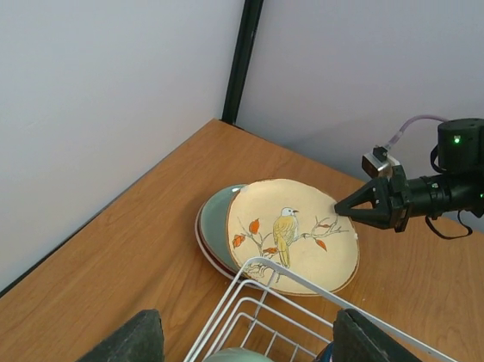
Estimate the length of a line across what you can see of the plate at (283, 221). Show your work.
Real size ≈ 19.5 cm
Edges: (228, 213), (359, 248)
Size in pixels = √((359 - 228)² + (248 - 213)²) = 136 px
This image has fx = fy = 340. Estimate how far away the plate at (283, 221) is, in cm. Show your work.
Depth = focal length · real size / size in pixels = 340 · 19.5 / 136 = 48.8 cm
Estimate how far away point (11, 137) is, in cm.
33.3
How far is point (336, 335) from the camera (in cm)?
9.4
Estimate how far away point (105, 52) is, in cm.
39.6
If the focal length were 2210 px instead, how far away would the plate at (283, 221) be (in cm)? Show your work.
Depth = focal length · real size / size in pixels = 2210 · 19.5 / 136 = 316.9 cm
